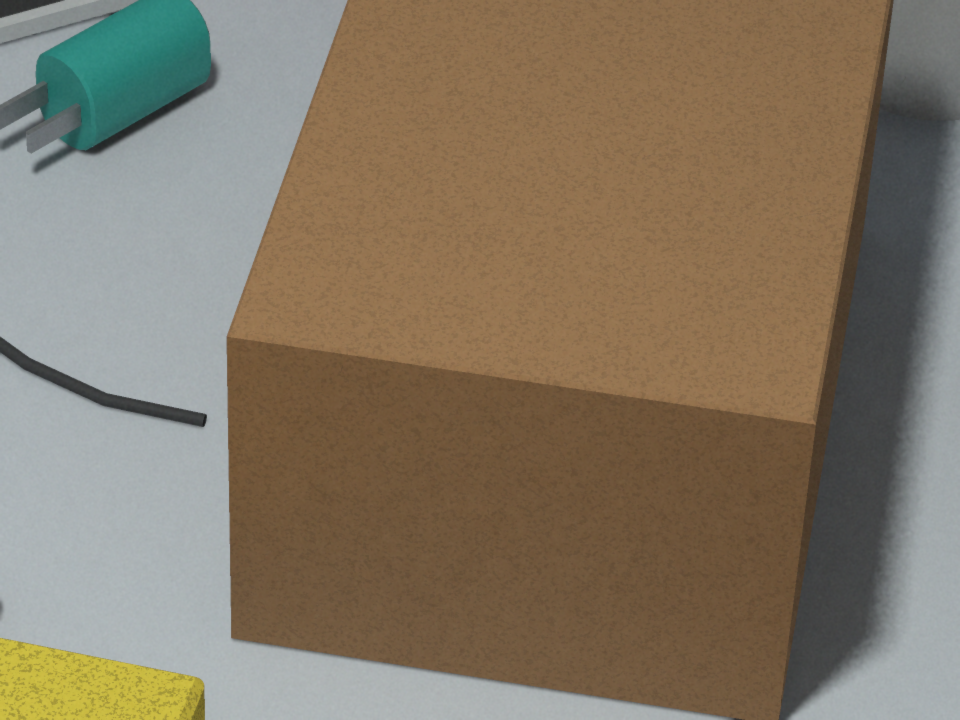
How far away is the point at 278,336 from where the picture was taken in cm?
77.7

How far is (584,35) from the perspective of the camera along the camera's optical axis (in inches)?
33.74

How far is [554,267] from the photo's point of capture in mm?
796

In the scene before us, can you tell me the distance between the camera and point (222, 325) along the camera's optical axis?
3.006 feet

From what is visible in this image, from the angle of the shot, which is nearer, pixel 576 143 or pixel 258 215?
pixel 576 143

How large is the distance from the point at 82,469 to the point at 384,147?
0.376 ft

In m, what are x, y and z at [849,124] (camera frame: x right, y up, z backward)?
(0.082, 0.052, -0.836)

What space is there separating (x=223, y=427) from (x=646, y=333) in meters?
0.146

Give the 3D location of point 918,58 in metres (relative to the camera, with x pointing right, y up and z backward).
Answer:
(0.113, 0.078, -0.970)

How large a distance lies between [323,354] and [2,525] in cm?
12.2

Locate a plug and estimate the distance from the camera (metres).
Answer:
(114, 73), 0.951 metres

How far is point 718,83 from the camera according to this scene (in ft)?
2.773

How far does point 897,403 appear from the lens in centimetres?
90.3

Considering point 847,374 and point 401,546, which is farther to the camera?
point 847,374

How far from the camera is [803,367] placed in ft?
2.542

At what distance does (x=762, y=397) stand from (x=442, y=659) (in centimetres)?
10.7

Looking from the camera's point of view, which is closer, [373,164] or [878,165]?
[373,164]

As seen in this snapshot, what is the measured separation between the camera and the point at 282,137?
97.2cm
